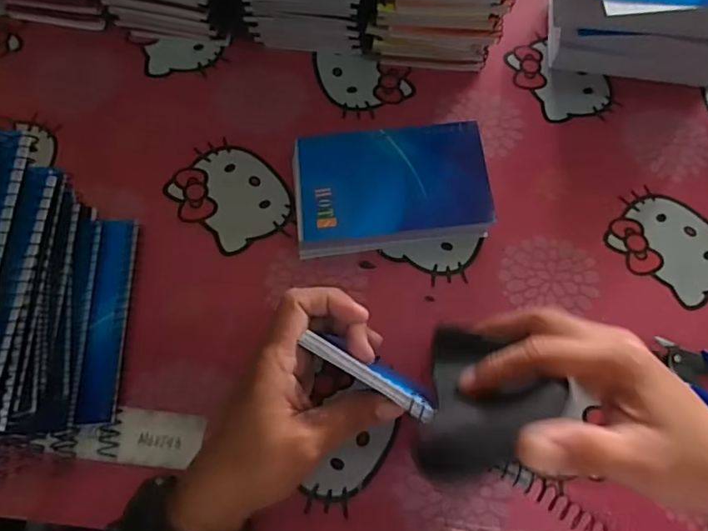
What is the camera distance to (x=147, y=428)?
0.346 m

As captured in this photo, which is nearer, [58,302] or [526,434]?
[526,434]

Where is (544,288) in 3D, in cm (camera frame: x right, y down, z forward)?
(13.2, 1.6, 36.3)

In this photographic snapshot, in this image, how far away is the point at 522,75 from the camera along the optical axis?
41.7 cm

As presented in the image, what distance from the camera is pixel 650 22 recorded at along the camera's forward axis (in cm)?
34.9

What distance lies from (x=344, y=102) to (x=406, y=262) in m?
0.140

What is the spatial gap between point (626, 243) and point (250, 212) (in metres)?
0.271

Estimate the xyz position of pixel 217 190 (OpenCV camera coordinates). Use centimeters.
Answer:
(-9.9, -5.6, 39.4)

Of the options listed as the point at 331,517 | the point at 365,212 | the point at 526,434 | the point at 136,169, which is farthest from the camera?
the point at 136,169

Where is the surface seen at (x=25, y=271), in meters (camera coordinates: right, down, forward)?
(-0.160, 0.002, 0.273)

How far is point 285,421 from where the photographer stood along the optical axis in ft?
0.885

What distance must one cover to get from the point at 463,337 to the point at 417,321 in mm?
69

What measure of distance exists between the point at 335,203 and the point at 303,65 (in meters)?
0.140

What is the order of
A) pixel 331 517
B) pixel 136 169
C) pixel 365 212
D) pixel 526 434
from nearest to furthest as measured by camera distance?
pixel 526 434, pixel 331 517, pixel 365 212, pixel 136 169

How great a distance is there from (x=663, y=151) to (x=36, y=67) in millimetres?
498

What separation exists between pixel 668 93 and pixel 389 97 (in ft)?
0.757

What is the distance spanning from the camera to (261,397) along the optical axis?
270mm

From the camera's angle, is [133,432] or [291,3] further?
[291,3]

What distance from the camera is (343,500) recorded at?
0.329 m

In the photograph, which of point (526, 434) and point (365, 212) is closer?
point (526, 434)

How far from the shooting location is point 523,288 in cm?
36.4

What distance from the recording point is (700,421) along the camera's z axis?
23.2cm

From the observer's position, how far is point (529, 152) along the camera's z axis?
0.393 metres
